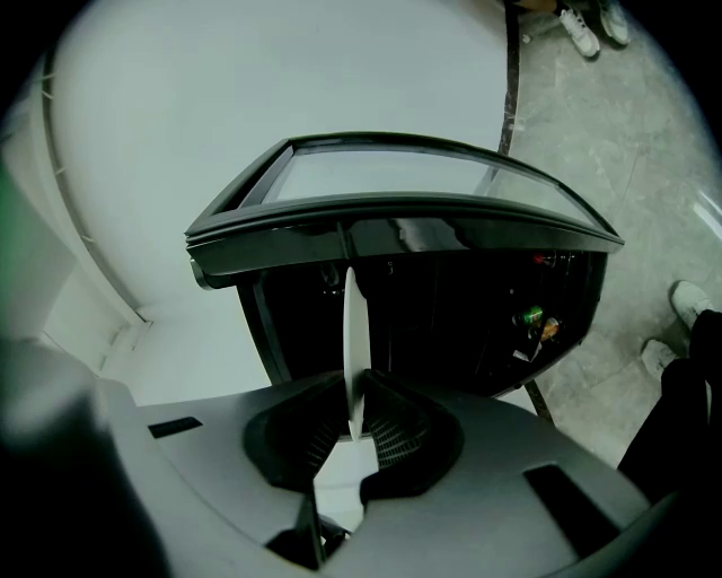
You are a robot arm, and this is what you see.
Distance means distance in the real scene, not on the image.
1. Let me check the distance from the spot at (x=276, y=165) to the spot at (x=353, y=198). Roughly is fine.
roughly 21 centimeters
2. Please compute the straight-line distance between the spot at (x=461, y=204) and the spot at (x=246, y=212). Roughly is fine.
roughly 15 centimeters
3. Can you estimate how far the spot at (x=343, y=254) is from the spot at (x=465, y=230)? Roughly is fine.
roughly 10 centimeters
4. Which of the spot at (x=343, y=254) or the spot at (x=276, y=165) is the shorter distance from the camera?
the spot at (x=343, y=254)
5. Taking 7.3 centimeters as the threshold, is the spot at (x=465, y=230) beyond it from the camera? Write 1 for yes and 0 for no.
1
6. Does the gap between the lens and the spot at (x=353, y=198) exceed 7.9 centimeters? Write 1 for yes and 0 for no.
1
